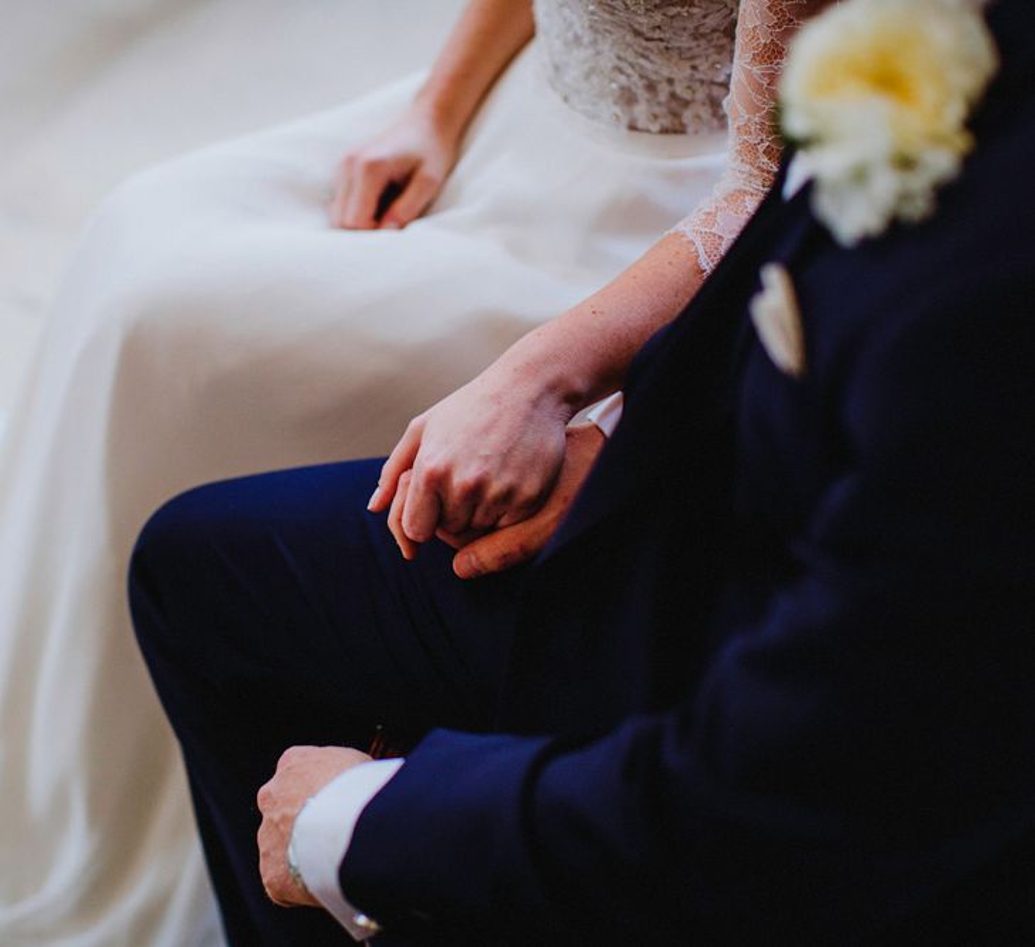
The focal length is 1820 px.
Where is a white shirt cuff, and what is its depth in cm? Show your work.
Position in the image: (337, 838)
Opposite edges: (324, 906), (354, 767)
Size in the image = sqrt((354 - 324)**2 + (906 - 767)**2) = 142 px
Real size ~ 8.6 cm
Distance = focal length * real size / size in the image = 1820 * 8.6 / 142 = 110.2 cm
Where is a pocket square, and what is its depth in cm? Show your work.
Position in the image: (780, 321)
Opposite edges: (768, 264), (791, 376)
Size in the image = sqrt((791 - 768)**2 + (376 - 264)**2) = 114 px
Real size ~ 5.7 cm
Distance = focal length * real size / size in the image = 1820 * 5.7 / 114 = 91.0 cm
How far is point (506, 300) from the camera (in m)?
1.393
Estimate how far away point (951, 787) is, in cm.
91.2
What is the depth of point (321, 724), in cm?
130.8
